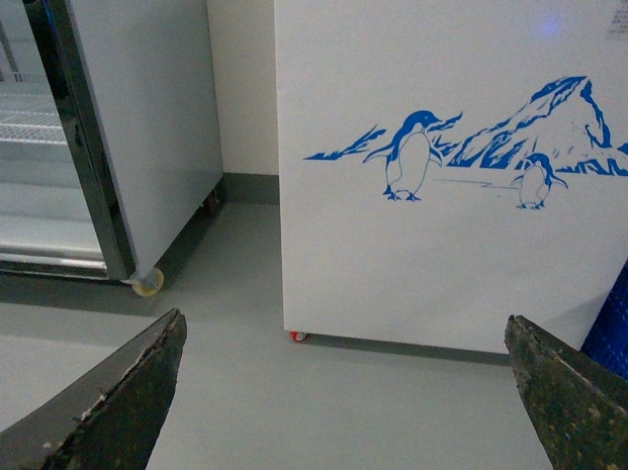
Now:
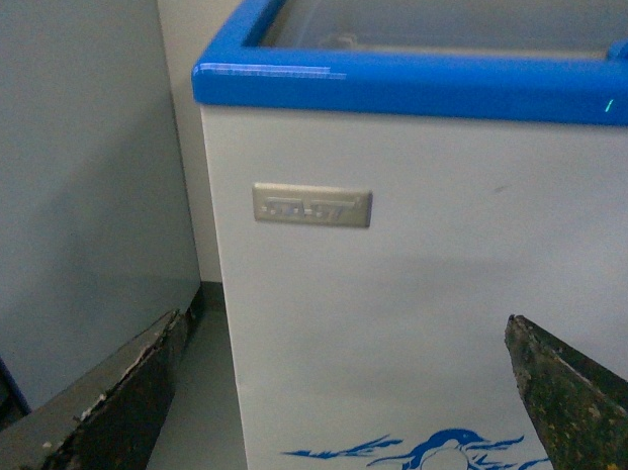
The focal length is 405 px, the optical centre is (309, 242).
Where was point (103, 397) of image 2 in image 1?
on the gripper
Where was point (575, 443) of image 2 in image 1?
on the gripper
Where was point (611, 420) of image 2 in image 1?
on the gripper
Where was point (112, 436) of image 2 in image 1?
on the gripper
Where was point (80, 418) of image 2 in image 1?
on the gripper
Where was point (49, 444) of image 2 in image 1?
on the gripper
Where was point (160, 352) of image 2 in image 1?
on the gripper
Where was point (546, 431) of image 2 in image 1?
on the gripper
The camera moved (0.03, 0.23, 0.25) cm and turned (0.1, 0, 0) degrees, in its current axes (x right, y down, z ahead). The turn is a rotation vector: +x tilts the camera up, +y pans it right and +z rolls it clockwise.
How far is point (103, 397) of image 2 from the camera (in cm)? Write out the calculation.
Same point in image 1: it moves with the camera, so can't triangulate
Estimated depth ≈ 6.8 cm
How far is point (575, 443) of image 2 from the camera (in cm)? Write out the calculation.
Same point in image 1: it moves with the camera, so can't triangulate
Estimated depth ≈ 7.8 cm
